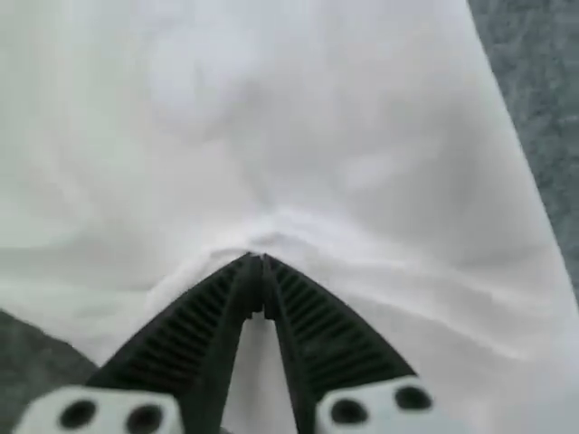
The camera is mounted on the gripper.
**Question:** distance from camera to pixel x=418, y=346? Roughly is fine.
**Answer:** around 14 centimeters

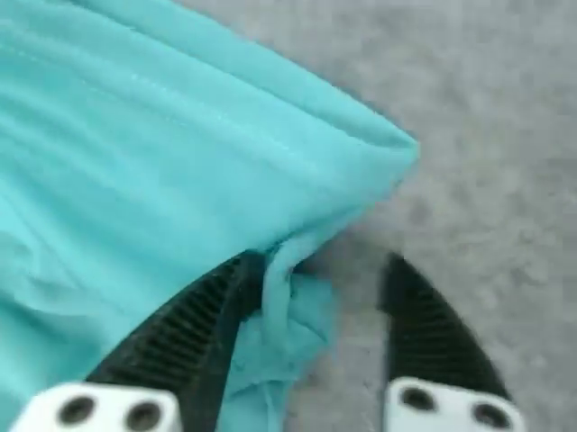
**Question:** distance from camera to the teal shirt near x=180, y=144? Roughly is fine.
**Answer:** around 11 centimeters

